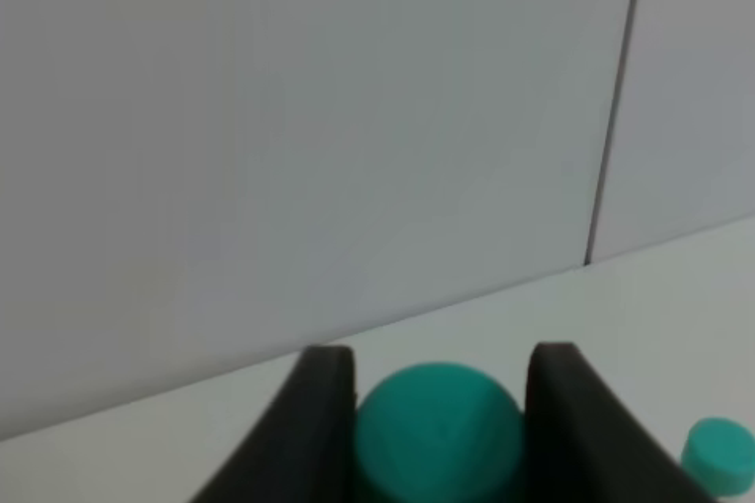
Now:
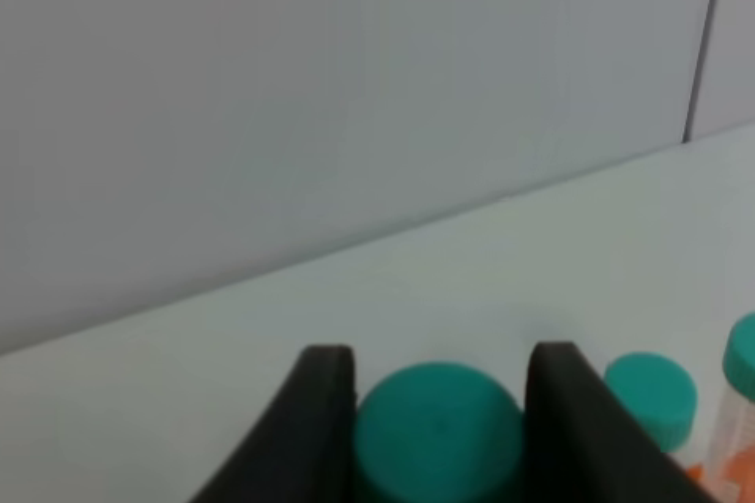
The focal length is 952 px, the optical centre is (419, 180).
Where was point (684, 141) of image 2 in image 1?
[586, 263]
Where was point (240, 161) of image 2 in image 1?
[165, 282]
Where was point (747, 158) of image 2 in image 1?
[641, 282]
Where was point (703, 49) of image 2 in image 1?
[601, 183]
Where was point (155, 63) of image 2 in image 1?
[89, 196]
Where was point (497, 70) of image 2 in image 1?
[411, 200]
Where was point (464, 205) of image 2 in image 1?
[378, 320]
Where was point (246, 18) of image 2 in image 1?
[177, 156]
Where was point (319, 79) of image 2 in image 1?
[243, 209]
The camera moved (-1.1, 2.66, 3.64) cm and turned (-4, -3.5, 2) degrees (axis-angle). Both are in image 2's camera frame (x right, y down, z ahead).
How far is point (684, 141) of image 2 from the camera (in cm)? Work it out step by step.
Match in image 1: (586, 263)
Lens distortion: small
Corrected for the turn = (586, 263) rotated by (4, 3.5, -2) degrees = (648, 190)
Shift in y = 190 − 141 = 49 px
Pixels from centre = 190 − 180 = 10 px
Depth = (focal length × move down − pixels from centre × move ahead) / shift = (952 × 2.66 − 10 × 3.64) / 49 = (2532.32 − 36.4) / 49 = 2495.92 / 49 = 50.9 cm
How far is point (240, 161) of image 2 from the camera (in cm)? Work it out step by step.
Match in image 1: (165, 282)
Lens distortion: small
Corrected for the turn = (165, 282) rotated by (4, 3.5, -2) degrees = (230, 222)
Shift in y = 222 − 161 = 61 px
Pixels from centre = 222 − 180 = 42 px
Depth = (focal length × move down − pixels from centre × move ahead) / shift = (952 × 2.66 − 42 × 3.64) / 61 = (2532.32 − 152.88) / 61 = 2379.44 / 61 = 39.0 cm
